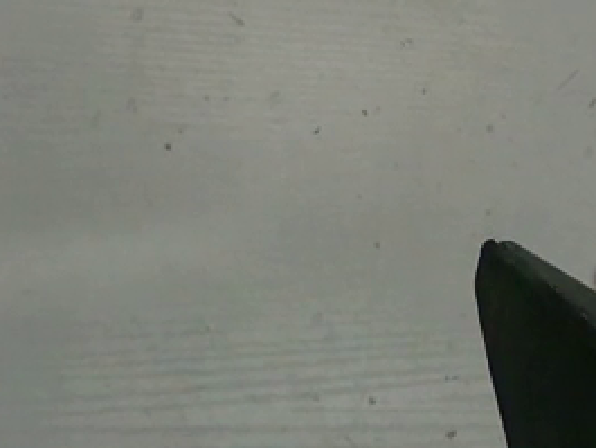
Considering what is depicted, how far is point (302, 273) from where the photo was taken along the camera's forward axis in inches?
12.14

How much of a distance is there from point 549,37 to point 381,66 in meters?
0.069

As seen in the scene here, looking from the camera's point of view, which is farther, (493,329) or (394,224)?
(394,224)

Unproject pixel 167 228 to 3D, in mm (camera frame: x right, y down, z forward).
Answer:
(-44, 1, 295)

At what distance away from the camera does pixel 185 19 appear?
0.956 ft

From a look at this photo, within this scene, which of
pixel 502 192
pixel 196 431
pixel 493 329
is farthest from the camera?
pixel 502 192

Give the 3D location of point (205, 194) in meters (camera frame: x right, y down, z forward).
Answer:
(-0.031, -0.010, 0.298)

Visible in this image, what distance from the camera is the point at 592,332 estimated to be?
0.342 ft

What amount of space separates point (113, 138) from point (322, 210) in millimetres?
76

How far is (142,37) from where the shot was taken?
288 millimetres

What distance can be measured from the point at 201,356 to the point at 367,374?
0.060m

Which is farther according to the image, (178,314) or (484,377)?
(484,377)

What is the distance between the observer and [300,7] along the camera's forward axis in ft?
0.988

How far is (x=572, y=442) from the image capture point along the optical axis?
11.0cm

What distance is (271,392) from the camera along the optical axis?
309mm

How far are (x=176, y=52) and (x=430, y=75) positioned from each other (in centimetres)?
9.2

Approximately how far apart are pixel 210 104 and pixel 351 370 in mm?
105

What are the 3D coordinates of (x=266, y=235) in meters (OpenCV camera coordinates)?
(-0.011, 0.003, 0.304)

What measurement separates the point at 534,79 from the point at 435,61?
0.040m

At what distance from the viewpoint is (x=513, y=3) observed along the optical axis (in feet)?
1.057

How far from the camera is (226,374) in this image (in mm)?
304

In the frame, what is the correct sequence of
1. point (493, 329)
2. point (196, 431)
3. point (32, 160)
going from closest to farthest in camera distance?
point (493, 329) → point (32, 160) → point (196, 431)
